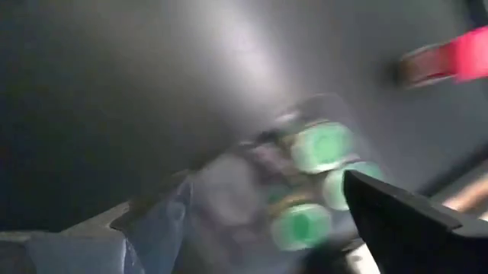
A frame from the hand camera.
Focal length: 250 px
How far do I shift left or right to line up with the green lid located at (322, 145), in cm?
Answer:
6.0 cm to the right.
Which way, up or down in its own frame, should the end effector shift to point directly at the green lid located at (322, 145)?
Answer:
Down.
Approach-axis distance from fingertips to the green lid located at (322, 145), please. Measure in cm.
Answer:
11.9 cm.
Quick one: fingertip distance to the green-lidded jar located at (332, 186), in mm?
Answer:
Roughly 152 mm.
